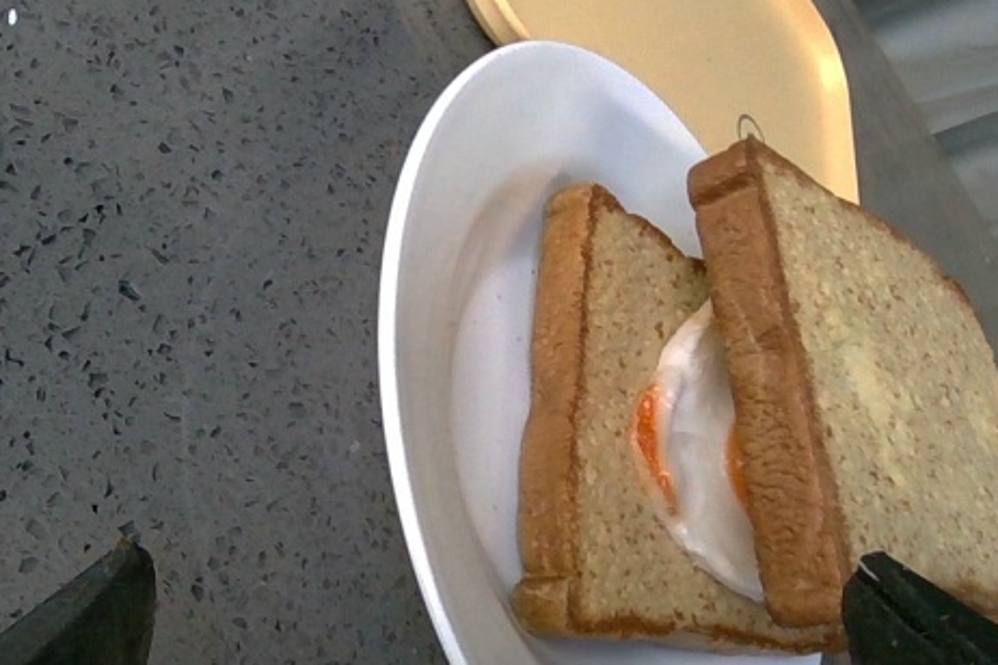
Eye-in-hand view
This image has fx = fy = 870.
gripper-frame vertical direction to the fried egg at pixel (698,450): down
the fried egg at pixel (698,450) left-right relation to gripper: right
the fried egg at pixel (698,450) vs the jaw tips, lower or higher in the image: higher
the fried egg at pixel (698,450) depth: 21 cm
